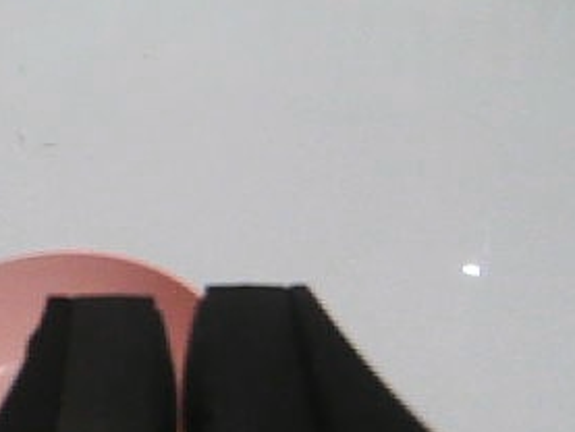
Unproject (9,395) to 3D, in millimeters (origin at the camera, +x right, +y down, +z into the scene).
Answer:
(-26, 16, 94)

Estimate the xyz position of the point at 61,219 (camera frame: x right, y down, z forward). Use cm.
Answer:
(-12.0, 0.3, 54.0)

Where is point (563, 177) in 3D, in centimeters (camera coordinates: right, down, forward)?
(15.3, -2.3, 60.3)

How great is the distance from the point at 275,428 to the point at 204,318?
0.018 m

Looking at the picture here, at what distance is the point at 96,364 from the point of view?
0.097m

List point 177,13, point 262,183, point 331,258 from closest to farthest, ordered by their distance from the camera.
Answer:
point 331,258, point 262,183, point 177,13

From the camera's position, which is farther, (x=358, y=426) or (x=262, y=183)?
(x=262, y=183)

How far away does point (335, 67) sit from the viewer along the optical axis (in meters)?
0.708

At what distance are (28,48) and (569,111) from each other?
0.368 m

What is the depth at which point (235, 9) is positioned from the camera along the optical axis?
0.788 metres

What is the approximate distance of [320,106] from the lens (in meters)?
0.661

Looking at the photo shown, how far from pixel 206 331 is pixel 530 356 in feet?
1.283

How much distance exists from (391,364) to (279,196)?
0.449ft

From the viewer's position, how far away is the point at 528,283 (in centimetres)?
52.1

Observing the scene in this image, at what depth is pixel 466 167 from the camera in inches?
23.87

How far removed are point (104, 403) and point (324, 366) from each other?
21mm

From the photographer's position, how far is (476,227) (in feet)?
1.828

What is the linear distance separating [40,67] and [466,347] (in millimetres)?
361

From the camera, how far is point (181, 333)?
0.409 m

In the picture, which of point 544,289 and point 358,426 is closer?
point 358,426

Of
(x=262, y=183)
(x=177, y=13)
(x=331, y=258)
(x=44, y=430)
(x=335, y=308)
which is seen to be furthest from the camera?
(x=177, y=13)

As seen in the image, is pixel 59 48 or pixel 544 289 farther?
pixel 59 48

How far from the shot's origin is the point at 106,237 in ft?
1.740
